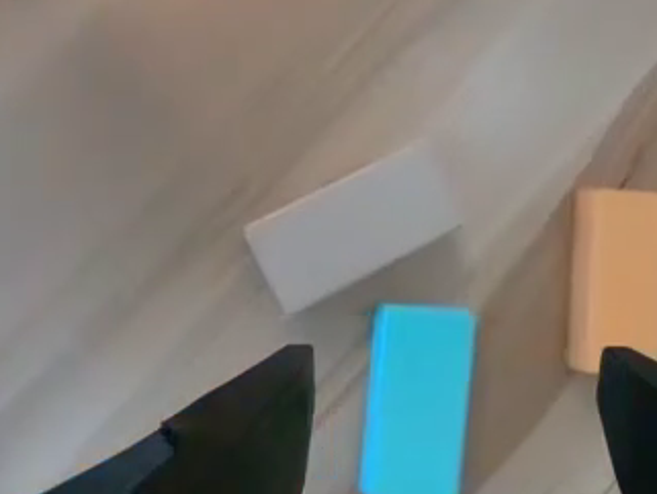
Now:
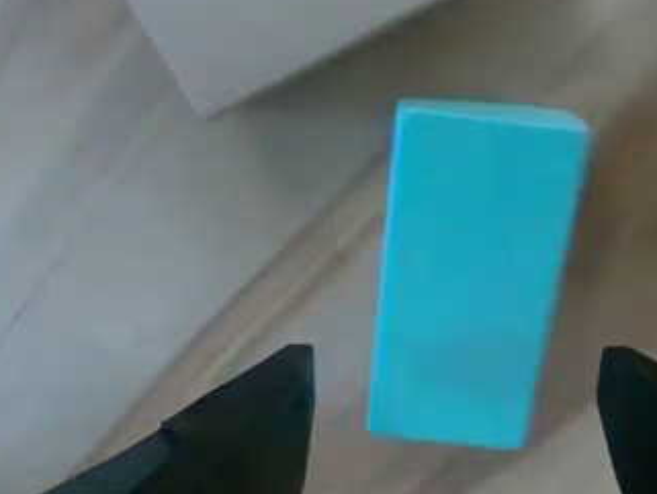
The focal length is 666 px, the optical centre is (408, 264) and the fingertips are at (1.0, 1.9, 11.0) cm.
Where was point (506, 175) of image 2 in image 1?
[445, 336]
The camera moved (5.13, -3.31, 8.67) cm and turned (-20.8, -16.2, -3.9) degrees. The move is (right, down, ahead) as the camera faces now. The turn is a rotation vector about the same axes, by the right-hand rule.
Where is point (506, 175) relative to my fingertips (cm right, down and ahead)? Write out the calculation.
Match in image 1: (445, 336)
Lens distortion: small
Corrected for the turn = (445, 336) rotated by (20.8, 16.2, 3.9) degrees = (651, 95)
Parallax in x = 651 − 506 = 145 px
Pixels from centre = 651 − 408 = 243 px
Depth = (focal length × move right − pixels from centre × move ahead) ÷ parallax = (666 × 5.13 − 243 × 8.67) ÷ 145 = (3416.58 − 2106.81) ÷ 145 = 1309.77 ÷ 145 = 9.0 cm
Right of the camera = (x − centre x) × depth ÷ focal length = (506 − 408) × 9.0 ÷ 666 = 1.3 cm
Down from the camera = (y − centre y) × depth ÷ focal length = (175 − 264) × 9.0 ÷ 666 = -1.2 cm
Offset = (right, down, depth) − fingertips = (1.3, -1.2, 9.0) − (1.0, 1.9, 11.0) = (0.3, -3.1, -2.0) cm
Between the fingers? no
